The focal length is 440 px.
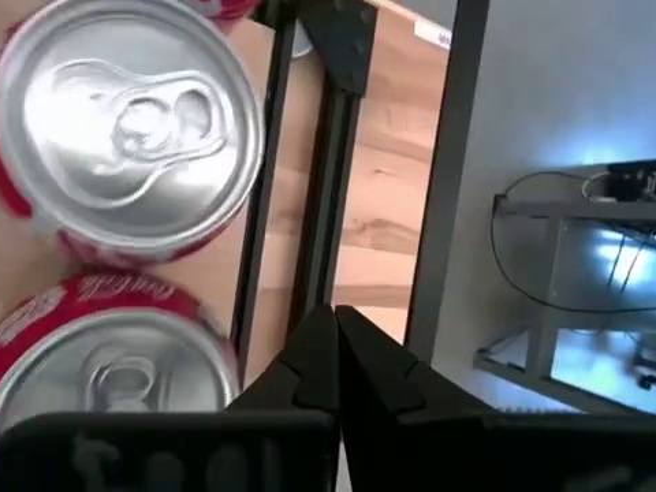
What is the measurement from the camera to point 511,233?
1.558 m

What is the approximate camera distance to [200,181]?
0.313 feet

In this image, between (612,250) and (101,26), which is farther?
(612,250)

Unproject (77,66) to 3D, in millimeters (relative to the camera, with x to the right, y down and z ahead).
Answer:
(-48, -34, 81)

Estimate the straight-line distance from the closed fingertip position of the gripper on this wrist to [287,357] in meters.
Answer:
0.035

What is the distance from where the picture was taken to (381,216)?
32.8 centimetres

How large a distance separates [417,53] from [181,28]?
272 mm

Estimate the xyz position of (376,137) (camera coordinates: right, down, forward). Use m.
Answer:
(0.033, -0.076, 0.316)

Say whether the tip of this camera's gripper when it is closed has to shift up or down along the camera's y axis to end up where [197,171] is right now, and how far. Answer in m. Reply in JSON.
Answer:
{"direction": "up", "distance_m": 0.036}

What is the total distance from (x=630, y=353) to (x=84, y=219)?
8.046 feet

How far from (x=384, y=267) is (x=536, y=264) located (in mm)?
1484

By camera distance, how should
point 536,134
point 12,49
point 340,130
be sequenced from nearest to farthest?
point 12,49
point 340,130
point 536,134

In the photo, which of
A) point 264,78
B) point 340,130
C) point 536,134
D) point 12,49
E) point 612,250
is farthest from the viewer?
point 612,250

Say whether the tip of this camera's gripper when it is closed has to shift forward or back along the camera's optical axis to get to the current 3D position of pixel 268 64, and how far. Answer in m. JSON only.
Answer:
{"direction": "forward", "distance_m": 0.132}

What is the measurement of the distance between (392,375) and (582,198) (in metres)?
1.934

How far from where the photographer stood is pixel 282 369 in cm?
7.0

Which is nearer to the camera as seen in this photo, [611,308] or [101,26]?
[101,26]

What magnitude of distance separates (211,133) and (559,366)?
197.4cm

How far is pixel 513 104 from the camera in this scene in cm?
149.6

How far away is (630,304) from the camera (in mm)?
1937

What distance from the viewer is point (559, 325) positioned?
1.619 metres

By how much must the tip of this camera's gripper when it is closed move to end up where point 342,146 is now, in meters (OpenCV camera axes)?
(0.007, -0.083, 0.180)

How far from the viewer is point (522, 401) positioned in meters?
1.654

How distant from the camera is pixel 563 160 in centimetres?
167.3

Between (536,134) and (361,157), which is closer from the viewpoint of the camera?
(361,157)

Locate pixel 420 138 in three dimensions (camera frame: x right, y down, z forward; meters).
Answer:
(0.068, -0.080, 0.339)

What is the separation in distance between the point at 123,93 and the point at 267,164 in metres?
0.185
